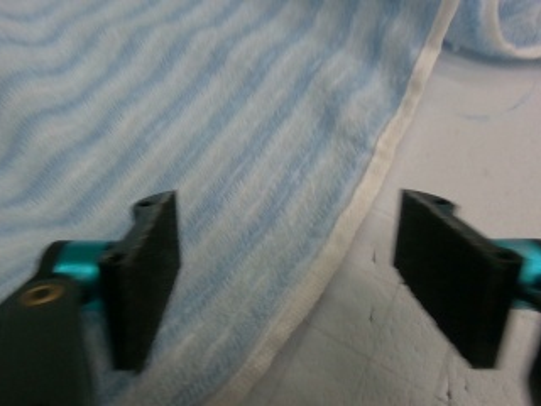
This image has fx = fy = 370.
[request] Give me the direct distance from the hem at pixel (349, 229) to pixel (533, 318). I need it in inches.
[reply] Estimated: 2.2 inches.
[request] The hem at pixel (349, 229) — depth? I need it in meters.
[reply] It's roughly 0.128 meters from the lens.
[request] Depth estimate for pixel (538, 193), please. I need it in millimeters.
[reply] I'd estimate 142 millimeters.
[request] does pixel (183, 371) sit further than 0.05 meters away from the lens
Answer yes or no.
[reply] Yes.
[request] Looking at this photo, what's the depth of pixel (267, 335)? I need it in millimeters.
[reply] 108 millimeters.
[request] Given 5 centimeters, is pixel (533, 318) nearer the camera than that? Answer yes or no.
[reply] No.
